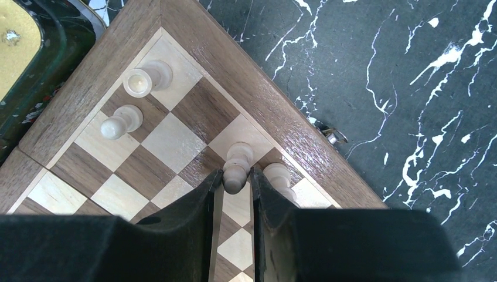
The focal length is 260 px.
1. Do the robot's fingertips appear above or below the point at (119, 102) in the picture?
The robot's fingertips appear below the point at (119, 102) in the picture.
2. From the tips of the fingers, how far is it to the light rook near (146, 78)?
Close to 2.7 inches.
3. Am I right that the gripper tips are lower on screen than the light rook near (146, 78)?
Yes.
